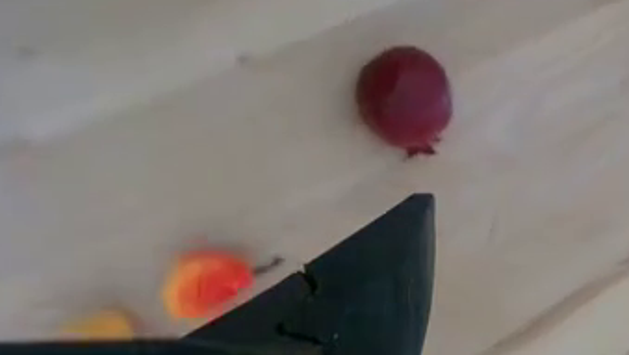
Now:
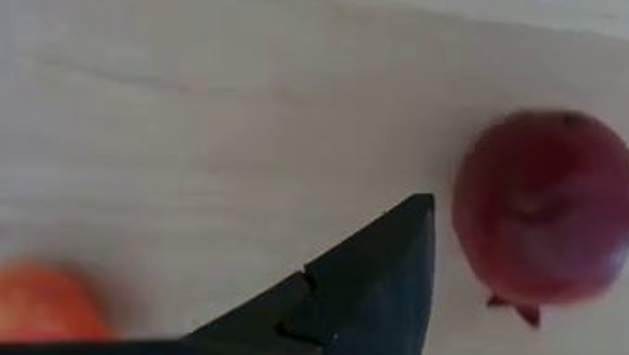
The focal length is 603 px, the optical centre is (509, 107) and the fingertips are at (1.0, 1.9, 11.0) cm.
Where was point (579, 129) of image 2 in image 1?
[395, 54]
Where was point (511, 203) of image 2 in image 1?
[383, 102]
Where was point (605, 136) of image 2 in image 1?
[406, 50]
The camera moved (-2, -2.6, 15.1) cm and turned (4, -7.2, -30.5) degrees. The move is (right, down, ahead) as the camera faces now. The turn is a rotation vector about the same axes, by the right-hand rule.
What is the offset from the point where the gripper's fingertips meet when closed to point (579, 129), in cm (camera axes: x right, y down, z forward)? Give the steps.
Same point in image 1: (395, 54)
Lens distortion: small
Without the rotation = (395, 54) rotated by (-4, 7.2, 30.5) degrees = (500, 65)
Parallax in x = 500 - 579 = -79 px
Pixels from centre = 500 - 509 = -9 px
Depth = (focal length * move right - pixels from centre * move ahead) / parallax = (603 * (-2) - (-9) * 15.1) / (-79) = (-1206 - (-135.9)) / (-79) = -1070.1 / (-79) = 13.5 cm
Right of the camera = (x - centre x) * depth / focal length = (579 - 509) * 13.5 / 603 = 1.6 cm
Down from the camera = (y - centre y) * depth / focal length = (129 - 107) * 13.5 / 603 = 0.5 cm
Offset = (right, down, depth) - fingertips = (1.6, 0.5, 13.5) - (1.0, 1.9, 11.0) = (0.6, -1.4, 2.5) cm
Between the fingers? no
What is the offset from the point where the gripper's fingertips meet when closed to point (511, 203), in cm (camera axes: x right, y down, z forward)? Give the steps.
Same point in image 1: (383, 102)
Lens distortion: small
Without the rotation = (383, 102) rotated by (-4, 7.2, 30.5) degrees = (466, 99)
Parallax in y = 99 - 203 = -104 px
Pixels from centre = 99 - 107 = -8 px
Depth = (focal length * move down - pixels from centre * move ahead) / parallax = (603 * (-2.6) - (-8) * 15.1) / (-104) = (-1567.8 - (-120.8)) / (-104) = -1447 / (-104) = 13.9 cm
Right of the camera = (x - centre x) * depth / focal length = (511 - 509) * 13.9 / 603 = 0.0 cm
Down from the camera = (y - centre y) * depth / focal length = (203 - 107) * 13.9 / 603 = 2.2 cm
Offset = (right, down, depth) - fingertips = (0.0, 2.2, 13.9) - (1.0, 1.9, 11.0) = (-1.0, 0.3, 2.9) cm
Between the fingers? no
